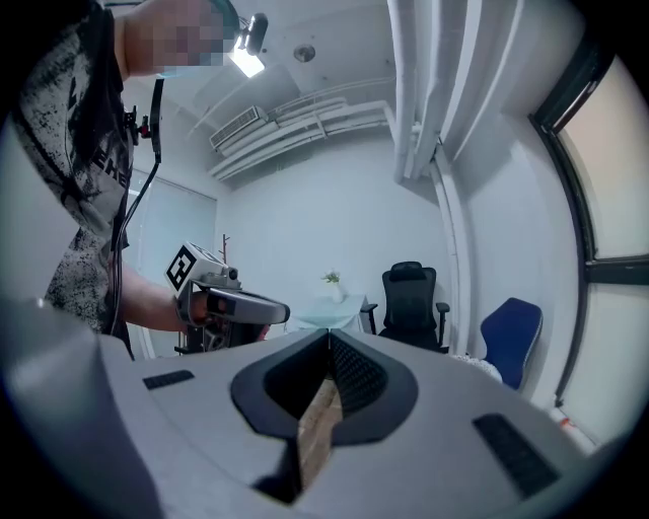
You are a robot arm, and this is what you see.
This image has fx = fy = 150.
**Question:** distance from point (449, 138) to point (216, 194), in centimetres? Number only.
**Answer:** 327.2

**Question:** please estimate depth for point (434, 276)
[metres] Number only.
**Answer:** 1.246

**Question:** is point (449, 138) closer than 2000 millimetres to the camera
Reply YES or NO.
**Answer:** YES.

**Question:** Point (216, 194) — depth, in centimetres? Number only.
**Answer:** 222.6

